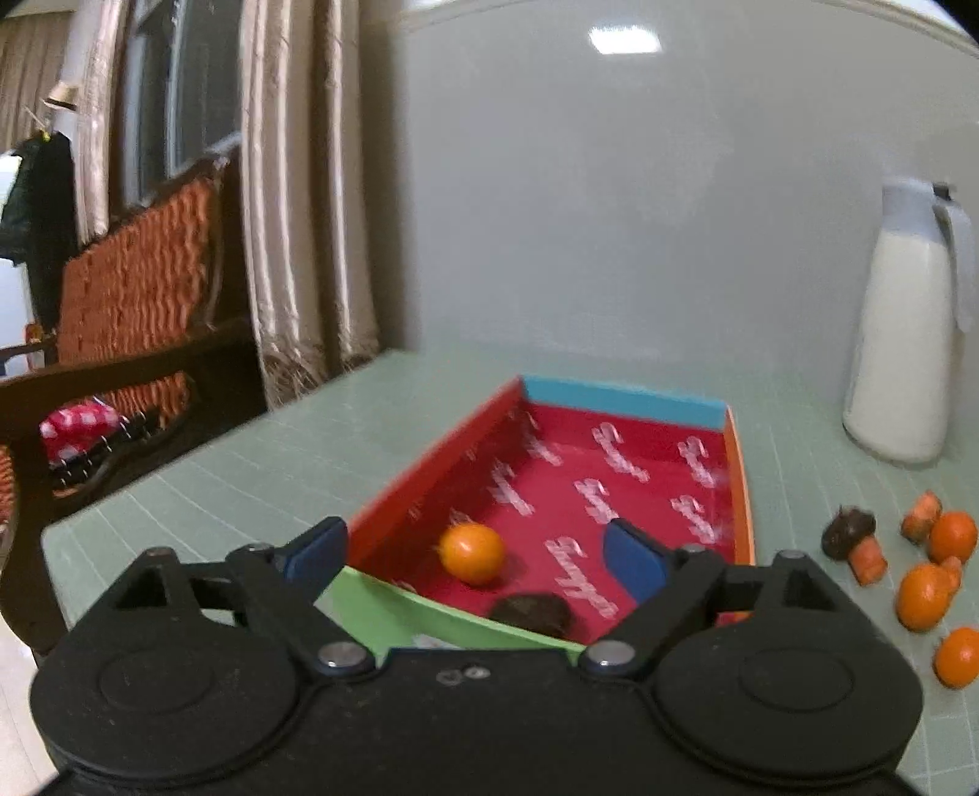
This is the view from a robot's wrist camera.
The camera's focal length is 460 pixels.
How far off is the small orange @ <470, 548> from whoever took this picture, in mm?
216 millimeters
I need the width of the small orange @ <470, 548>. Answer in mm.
34 millimeters
